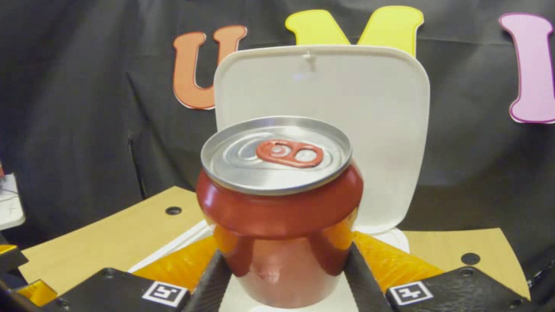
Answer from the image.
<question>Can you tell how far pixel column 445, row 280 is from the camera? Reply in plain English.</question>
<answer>Roughly 6.5 cm.</answer>
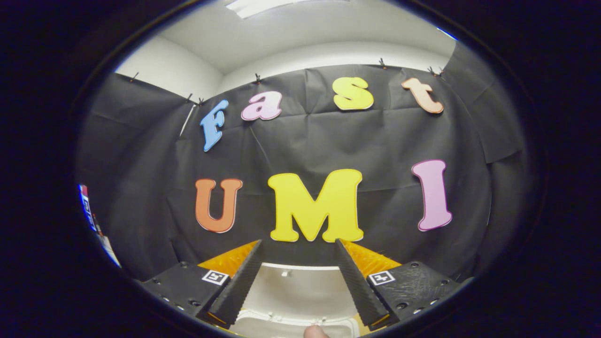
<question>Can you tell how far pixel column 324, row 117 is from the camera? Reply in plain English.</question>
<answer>Roughly 57.8 cm.</answer>
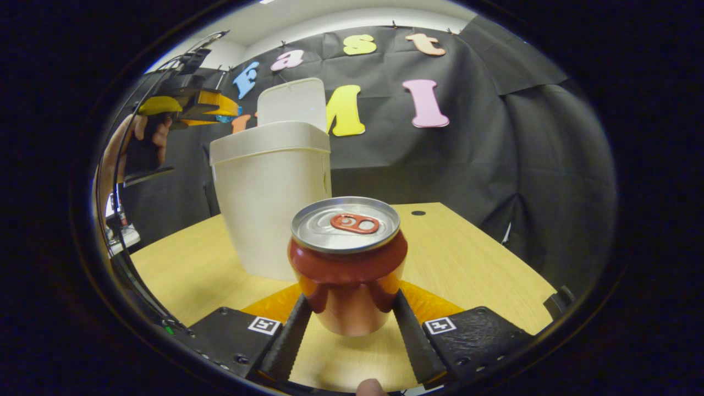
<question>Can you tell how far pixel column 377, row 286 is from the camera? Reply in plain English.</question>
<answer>Roughly 7.6 cm.</answer>
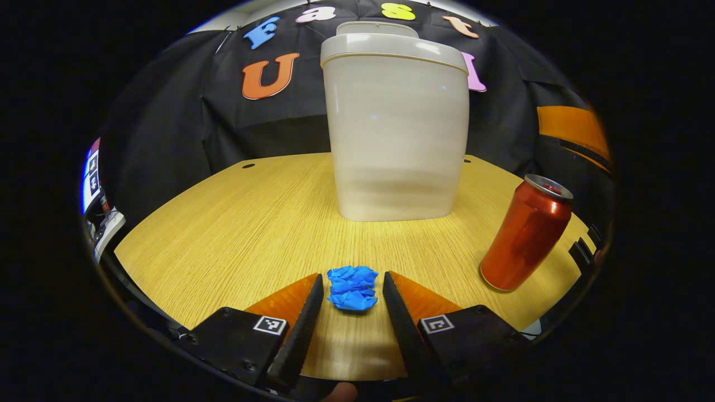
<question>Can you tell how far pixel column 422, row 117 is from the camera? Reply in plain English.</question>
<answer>Roughly 16.3 cm.</answer>
